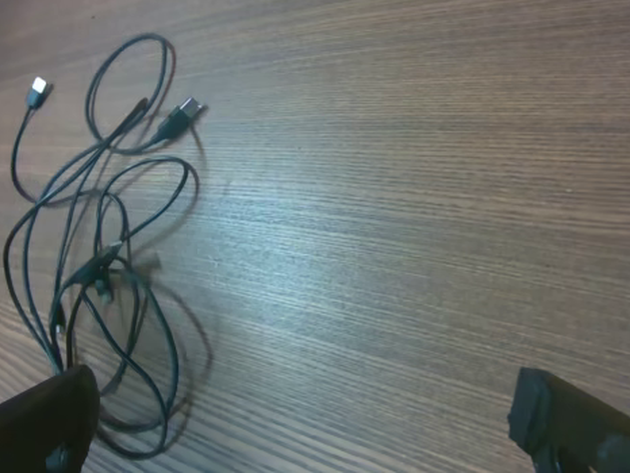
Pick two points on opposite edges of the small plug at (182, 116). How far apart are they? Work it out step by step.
Real span ~ 4.4 cm
Edge pixels: (160, 141), (196, 102)
Span in the image = sqrt((196 - 160)**2 + (141 - 102)**2) = 53 px
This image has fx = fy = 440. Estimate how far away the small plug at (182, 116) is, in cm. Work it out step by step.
Depth = focal length * real span / span in the image = 440 * 4.4 / 53 = 36.5 cm
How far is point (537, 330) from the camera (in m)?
0.206
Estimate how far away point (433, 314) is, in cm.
22.9
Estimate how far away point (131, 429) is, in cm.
30.0
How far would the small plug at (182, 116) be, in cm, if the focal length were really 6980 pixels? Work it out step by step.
Depth = focal length * real span / span in the image = 6980 * 4.4 / 53 = 579.5 cm
